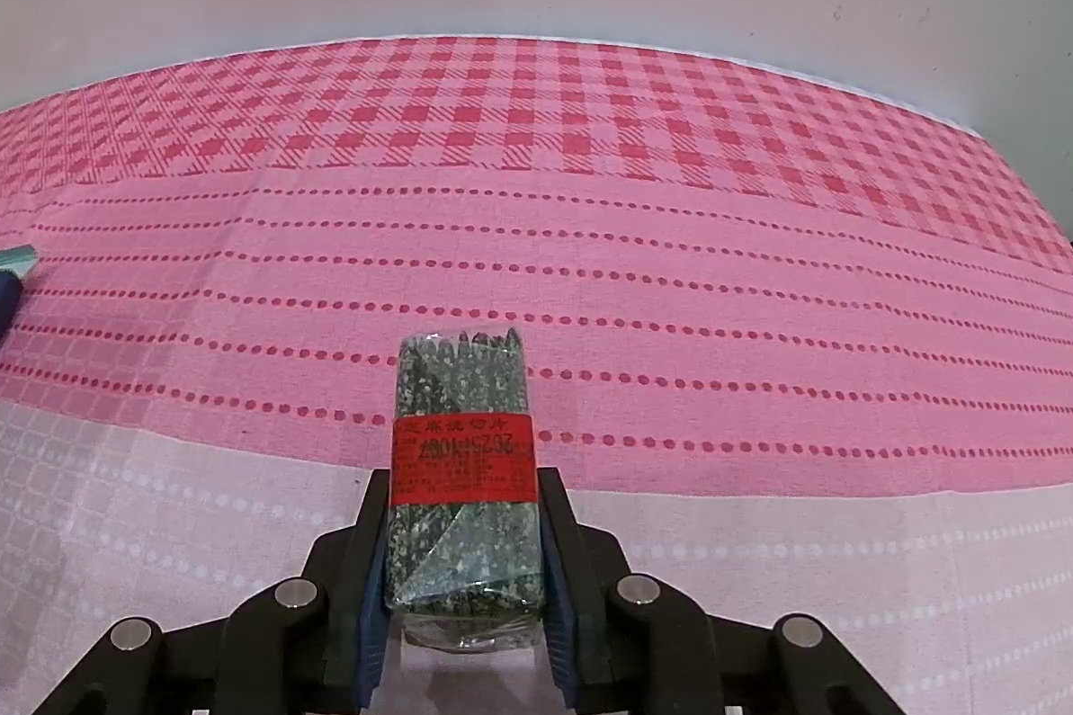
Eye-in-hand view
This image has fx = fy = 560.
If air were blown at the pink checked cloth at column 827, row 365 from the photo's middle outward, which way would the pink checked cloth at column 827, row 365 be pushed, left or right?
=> Right
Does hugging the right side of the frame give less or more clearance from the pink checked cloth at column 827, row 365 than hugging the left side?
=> Less
